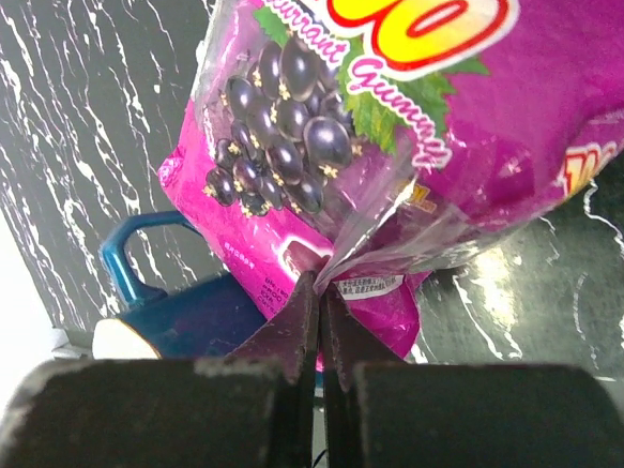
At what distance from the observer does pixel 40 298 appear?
2.095 feet

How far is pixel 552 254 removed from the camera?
16.0 cm

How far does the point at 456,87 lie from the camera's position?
82mm

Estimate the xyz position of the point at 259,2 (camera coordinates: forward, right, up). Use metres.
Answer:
(0.110, -0.014, 0.061)

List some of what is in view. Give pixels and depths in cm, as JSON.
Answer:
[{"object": "blue cup", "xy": [193, 313], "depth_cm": 17.5}, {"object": "bag", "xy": [407, 115], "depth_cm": 8.6}]

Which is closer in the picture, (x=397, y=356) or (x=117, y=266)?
(x=397, y=356)

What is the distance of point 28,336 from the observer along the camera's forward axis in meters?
0.65

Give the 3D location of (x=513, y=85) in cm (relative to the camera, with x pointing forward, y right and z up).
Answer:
(8.0, 3.9, 2.9)

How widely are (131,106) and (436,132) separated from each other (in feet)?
0.95

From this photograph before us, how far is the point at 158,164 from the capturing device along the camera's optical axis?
1.030ft

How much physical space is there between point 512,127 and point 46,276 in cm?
64.8

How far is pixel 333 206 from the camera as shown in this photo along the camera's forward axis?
0.11 meters

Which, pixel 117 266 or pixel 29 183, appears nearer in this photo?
pixel 117 266

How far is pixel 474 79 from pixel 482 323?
13.7 centimetres

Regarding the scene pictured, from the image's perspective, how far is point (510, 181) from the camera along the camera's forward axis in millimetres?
83

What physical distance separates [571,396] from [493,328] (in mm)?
169

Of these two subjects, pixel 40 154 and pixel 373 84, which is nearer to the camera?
pixel 373 84

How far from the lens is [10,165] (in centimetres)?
52.4
